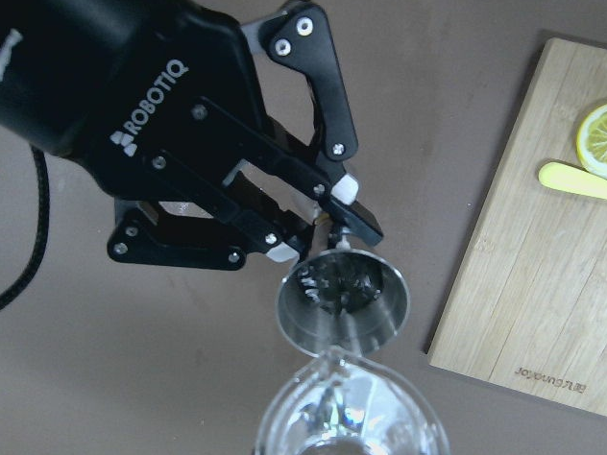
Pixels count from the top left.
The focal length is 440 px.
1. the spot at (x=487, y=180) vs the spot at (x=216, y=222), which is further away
The spot at (x=487, y=180).
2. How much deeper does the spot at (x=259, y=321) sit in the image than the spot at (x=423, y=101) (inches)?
4.1 inches.
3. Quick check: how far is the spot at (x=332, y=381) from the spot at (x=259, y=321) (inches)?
Straight line: 13.7 inches.
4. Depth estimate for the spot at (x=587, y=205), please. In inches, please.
Close to 15.5 inches.
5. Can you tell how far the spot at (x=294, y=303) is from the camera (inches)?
Roughly 6.7 inches from the viewpoint.
